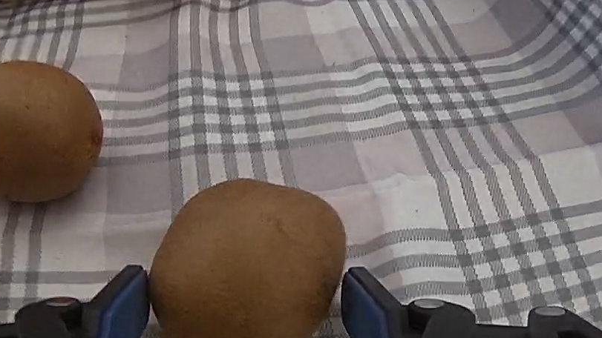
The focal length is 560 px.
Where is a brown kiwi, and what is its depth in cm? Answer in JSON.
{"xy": [248, 263], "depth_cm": 11.7}
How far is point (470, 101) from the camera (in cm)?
23.4
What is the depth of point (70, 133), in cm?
18.7
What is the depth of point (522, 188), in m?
0.20
